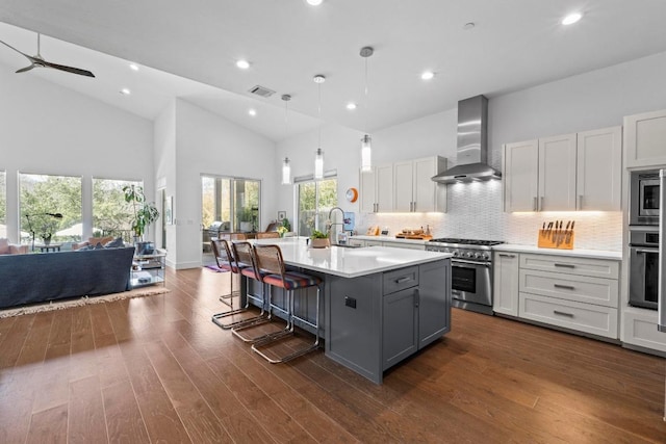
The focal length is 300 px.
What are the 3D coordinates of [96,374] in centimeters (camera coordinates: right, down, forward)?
(-182, 118, 228)

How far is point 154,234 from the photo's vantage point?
827 cm

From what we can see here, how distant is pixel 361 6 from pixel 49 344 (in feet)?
13.3

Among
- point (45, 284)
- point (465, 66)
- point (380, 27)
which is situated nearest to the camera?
point (380, 27)

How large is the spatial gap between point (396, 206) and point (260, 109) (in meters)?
3.96

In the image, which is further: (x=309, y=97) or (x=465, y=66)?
(x=309, y=97)

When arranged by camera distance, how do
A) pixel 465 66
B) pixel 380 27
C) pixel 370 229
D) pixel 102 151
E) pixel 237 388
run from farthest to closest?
1. pixel 102 151
2. pixel 370 229
3. pixel 465 66
4. pixel 380 27
5. pixel 237 388

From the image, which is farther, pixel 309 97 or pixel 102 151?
pixel 102 151

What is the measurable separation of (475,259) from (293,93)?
316cm

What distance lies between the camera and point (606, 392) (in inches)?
81.4

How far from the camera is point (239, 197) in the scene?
798 centimetres

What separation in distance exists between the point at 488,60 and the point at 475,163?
1334 millimetres

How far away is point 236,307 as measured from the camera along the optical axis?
3969 millimetres

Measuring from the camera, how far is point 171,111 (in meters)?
6.96

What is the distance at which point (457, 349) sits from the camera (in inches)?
107

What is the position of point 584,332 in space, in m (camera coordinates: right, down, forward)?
(2.52, 1.11, 2.97)

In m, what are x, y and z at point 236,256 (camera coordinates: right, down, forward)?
(-1.04, 0.37, 3.19)

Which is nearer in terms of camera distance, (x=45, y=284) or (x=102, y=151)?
(x=45, y=284)

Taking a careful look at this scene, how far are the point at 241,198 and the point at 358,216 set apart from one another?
3618 millimetres

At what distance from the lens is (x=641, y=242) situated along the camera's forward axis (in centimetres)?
262

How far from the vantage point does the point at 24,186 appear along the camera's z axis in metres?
6.65

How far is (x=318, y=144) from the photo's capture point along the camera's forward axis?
7133 millimetres

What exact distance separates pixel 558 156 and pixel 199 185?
6.90 meters
